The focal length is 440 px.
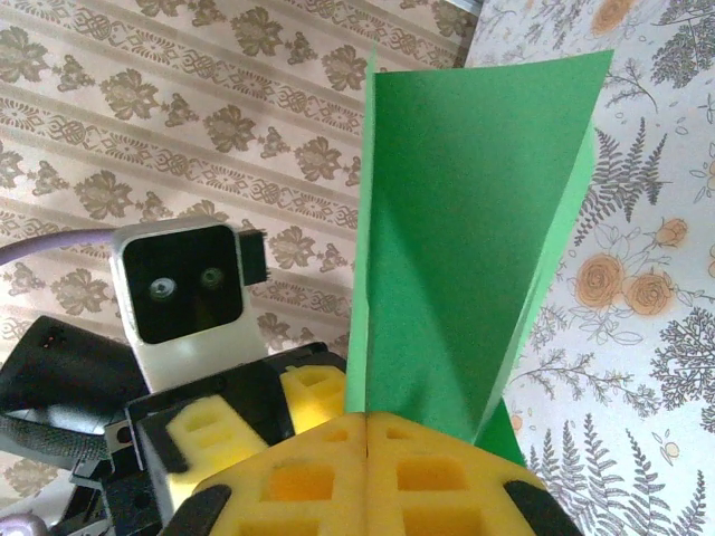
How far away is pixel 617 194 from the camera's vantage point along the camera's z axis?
0.31 metres

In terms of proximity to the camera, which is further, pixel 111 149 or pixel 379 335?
pixel 111 149

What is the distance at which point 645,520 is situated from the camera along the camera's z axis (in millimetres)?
238

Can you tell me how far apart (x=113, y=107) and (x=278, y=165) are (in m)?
0.23

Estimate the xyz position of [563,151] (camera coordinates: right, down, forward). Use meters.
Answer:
(0.039, -0.023, 0.084)

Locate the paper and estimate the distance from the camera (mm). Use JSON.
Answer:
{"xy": [469, 223], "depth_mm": 91}

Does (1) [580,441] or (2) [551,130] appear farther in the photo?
(1) [580,441]

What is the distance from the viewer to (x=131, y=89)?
0.59 m

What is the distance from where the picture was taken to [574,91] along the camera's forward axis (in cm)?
8.1

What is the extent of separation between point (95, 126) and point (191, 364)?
0.55m

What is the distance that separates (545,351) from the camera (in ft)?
1.11

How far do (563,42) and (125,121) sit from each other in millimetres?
547

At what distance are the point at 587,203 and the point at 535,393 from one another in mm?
154

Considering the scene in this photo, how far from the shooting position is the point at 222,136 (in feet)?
2.06

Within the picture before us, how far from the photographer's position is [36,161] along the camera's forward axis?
1.877 feet

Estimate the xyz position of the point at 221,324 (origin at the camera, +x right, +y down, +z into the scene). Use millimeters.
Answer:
(-58, 23, 180)

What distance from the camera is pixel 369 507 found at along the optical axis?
58mm

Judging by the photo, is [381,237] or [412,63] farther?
[412,63]
